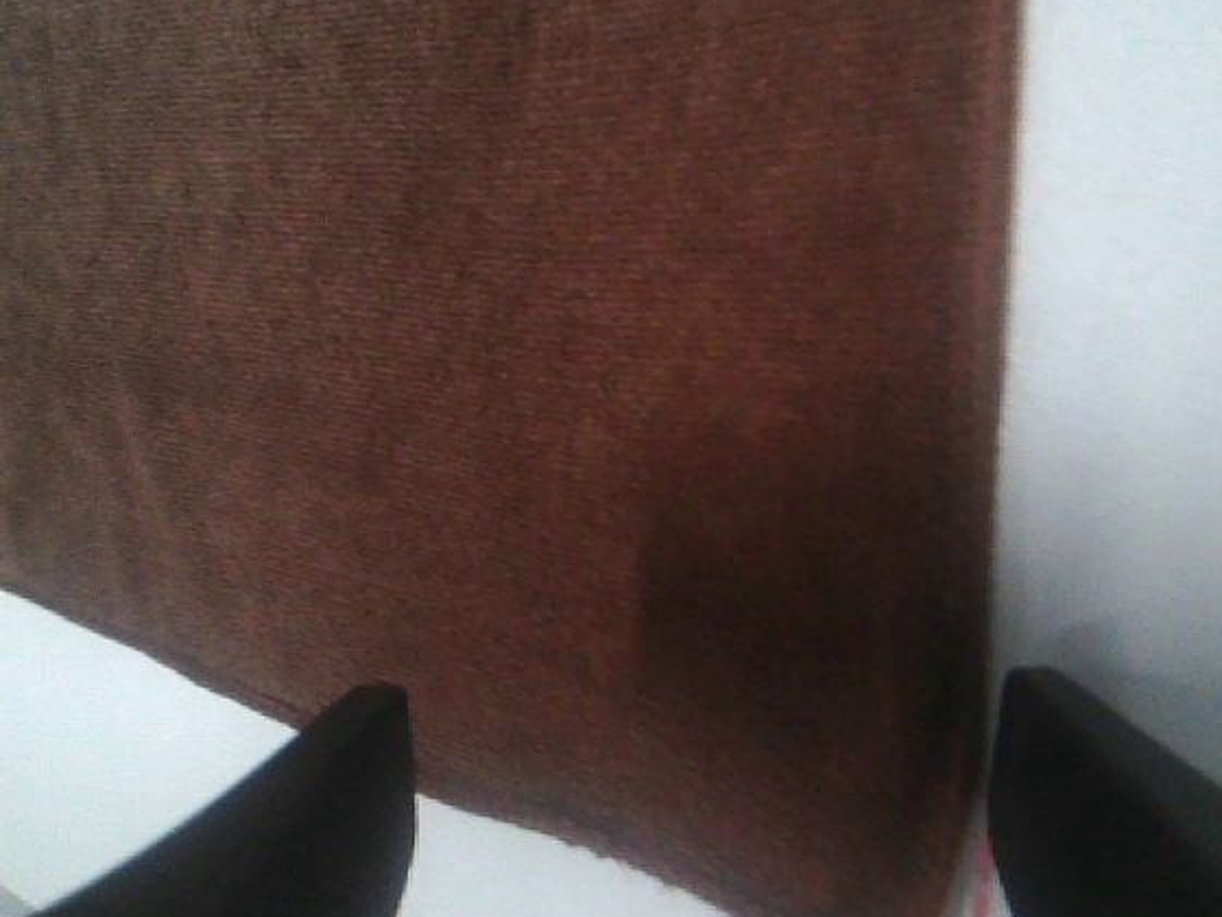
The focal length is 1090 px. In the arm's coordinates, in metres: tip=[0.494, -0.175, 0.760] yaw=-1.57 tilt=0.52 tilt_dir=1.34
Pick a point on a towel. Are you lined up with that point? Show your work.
Towel: at (505, 383)
Where the gripper would land: (760, 703)
Offset right in the image: about -0.037 m
Offset up in the image: about 0.037 m
Image right, in the arm's axes = (cos(yaw), sin(yaw)) = (cos(-1.57), sin(-1.57)) = (0.001, -1.000)
Image up, in the arm's axes = (-sin(yaw), cos(yaw)) = (1.000, 0.001)
Move = offset right * image right + offset up * image up = -0.037 * (0.001, -1.000) + 0.037 * (1.000, 0.001) = (0.037, 0.037) m
New position = tip + move = (0.494, -0.175) + (0.037, 0.037) = (0.531, -0.138) m
Length of the move = sqrt(0.037^2 + 0.037^2) = 0.052 m
Lined up (within 0.02 m)? 0.052 >= 0.02, so no
